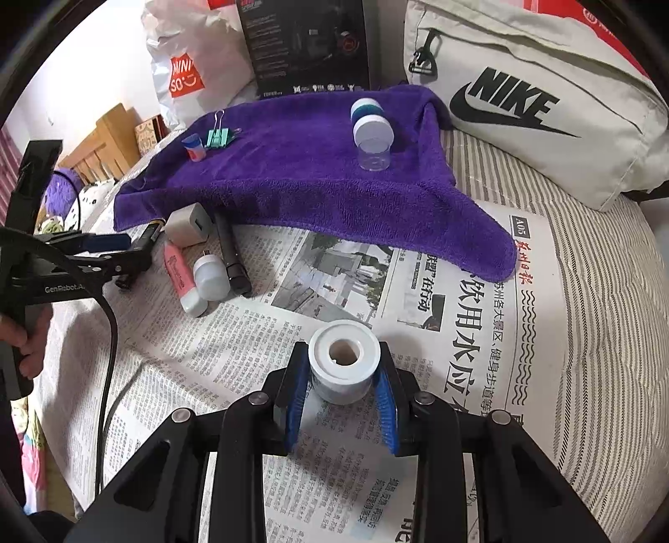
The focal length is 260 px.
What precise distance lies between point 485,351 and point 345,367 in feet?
0.250

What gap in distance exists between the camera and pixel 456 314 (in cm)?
13.1

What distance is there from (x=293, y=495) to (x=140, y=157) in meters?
1.079

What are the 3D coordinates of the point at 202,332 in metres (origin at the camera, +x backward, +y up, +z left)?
(-0.142, -0.030, 0.086)

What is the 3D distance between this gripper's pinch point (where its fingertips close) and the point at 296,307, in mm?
39

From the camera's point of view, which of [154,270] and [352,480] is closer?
[352,480]

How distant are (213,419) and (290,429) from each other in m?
0.027

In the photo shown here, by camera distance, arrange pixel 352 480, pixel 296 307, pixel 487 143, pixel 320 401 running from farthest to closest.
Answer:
pixel 487 143 > pixel 296 307 > pixel 320 401 > pixel 352 480

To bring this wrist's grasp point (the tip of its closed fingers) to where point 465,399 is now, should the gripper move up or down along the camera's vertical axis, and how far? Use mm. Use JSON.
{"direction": "down", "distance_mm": 19}

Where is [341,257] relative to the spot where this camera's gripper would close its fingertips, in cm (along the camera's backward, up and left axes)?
(-3.3, 5.4, 0.0)

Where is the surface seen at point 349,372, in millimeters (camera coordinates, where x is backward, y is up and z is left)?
(-96, -34, -4)

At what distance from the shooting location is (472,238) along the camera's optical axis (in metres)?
0.130

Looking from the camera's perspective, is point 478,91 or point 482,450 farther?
point 478,91

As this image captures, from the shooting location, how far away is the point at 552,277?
0.412 ft

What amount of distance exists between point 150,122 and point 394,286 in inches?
36.36

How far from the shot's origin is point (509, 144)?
20.1 cm

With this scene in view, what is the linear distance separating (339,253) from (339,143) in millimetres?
140

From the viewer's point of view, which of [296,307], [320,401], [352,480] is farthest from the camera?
[296,307]

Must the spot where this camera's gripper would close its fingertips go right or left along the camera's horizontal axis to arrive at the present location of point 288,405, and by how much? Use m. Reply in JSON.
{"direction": "left", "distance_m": 0.017}

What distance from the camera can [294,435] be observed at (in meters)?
0.071

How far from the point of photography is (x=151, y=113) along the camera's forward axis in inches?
21.60

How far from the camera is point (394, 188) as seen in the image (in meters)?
0.136

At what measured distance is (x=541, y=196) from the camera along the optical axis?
7.03 inches

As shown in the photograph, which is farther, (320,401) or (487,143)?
(487,143)

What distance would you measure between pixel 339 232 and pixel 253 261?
0.203 ft

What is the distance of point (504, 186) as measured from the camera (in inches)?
7.41

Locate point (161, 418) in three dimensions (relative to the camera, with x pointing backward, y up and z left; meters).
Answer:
(-0.109, -0.078, 0.105)
